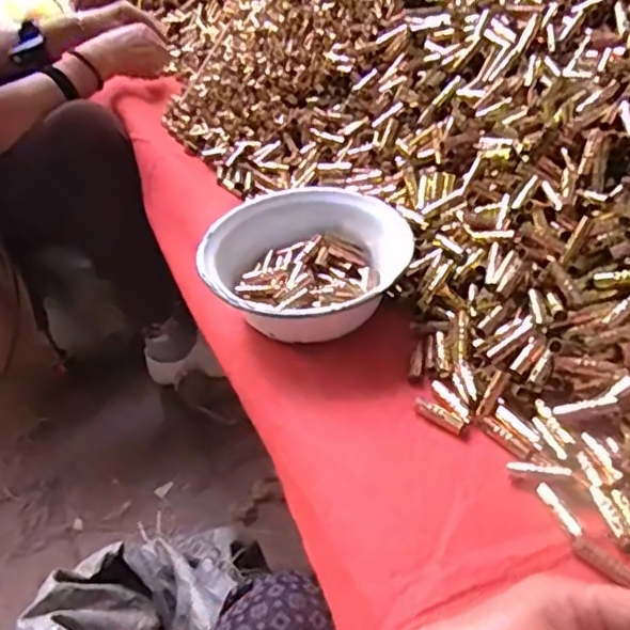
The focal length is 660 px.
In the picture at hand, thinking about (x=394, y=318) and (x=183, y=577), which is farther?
(x=183, y=577)

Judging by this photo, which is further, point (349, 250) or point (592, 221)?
point (349, 250)

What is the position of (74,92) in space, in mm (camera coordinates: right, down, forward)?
(-356, -329, 982)

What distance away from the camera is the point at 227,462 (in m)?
1.055

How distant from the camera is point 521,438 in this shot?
45.8 centimetres

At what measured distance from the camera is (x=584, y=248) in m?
0.516

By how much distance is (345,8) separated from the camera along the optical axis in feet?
2.746

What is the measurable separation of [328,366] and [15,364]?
0.852m

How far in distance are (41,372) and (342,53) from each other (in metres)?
0.789

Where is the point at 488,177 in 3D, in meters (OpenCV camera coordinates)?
(0.157, -0.124, 0.600)

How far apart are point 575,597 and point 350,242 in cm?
38.8

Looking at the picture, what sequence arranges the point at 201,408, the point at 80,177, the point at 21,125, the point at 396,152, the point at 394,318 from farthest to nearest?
1. the point at 201,408
2. the point at 80,177
3. the point at 21,125
4. the point at 396,152
5. the point at 394,318

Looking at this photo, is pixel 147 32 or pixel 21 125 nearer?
pixel 21 125

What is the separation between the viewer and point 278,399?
52.6 cm

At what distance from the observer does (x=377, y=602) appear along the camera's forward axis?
0.390 m

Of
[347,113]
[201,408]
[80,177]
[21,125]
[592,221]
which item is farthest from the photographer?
[201,408]

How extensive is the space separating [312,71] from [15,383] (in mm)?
785

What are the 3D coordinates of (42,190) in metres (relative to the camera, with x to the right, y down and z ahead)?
(-0.417, -0.190, 1.014)

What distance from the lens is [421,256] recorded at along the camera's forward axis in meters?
0.584

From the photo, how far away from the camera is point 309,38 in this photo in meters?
0.839

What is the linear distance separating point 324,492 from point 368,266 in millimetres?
230

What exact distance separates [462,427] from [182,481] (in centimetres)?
66.8

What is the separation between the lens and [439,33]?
0.762m
